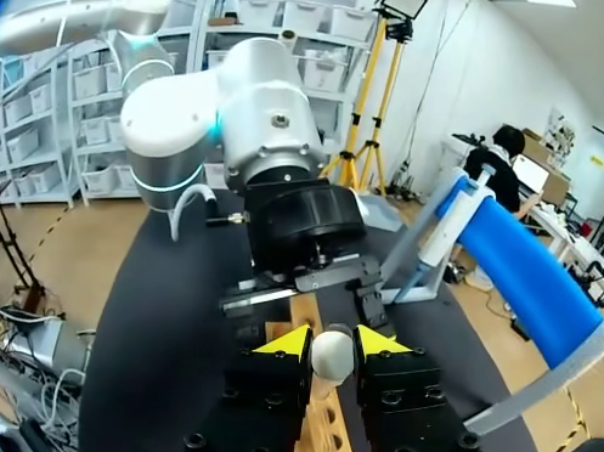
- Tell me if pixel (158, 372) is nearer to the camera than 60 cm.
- Yes.
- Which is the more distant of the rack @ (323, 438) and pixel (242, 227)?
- Pixel (242, 227).
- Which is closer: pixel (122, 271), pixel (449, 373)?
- Pixel (449, 373).
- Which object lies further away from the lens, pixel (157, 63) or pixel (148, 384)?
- Pixel (157, 63).
